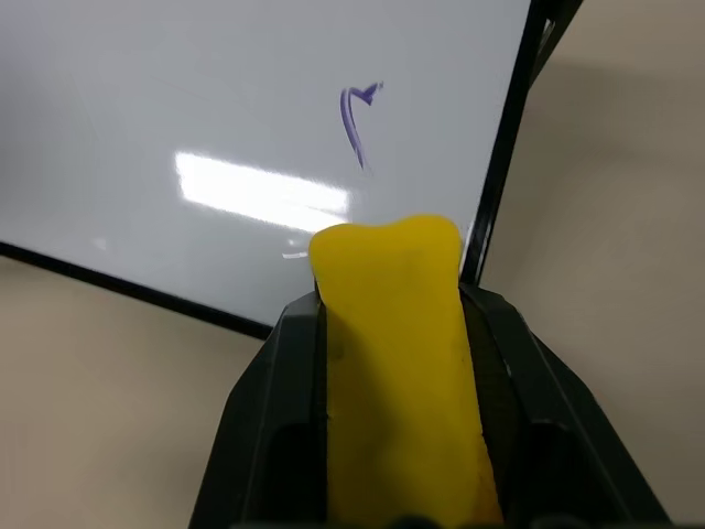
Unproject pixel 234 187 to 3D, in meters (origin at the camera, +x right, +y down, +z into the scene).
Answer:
(-0.030, -0.020, 0.114)

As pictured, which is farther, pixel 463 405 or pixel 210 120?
pixel 210 120

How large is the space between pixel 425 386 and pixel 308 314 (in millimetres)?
26

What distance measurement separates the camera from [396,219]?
109 millimetres

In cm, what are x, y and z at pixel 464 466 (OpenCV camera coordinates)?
(2.0, 3.5, 7.5)

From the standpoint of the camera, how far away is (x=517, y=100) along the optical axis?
105 millimetres

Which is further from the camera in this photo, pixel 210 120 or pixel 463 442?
pixel 210 120

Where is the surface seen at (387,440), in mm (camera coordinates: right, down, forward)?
(7, 32, 78)

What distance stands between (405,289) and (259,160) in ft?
0.176

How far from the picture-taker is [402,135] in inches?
4.33

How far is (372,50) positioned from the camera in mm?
113

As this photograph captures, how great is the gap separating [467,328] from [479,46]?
2.78 inches

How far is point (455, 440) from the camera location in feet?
0.253

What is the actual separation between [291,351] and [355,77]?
7.6 cm

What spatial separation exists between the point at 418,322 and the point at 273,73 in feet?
0.254

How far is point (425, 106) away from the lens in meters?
0.109

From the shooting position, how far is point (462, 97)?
0.353 ft

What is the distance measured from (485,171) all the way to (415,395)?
5.7cm

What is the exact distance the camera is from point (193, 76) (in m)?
0.120

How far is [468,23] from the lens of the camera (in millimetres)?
108

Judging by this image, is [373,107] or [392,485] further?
[373,107]
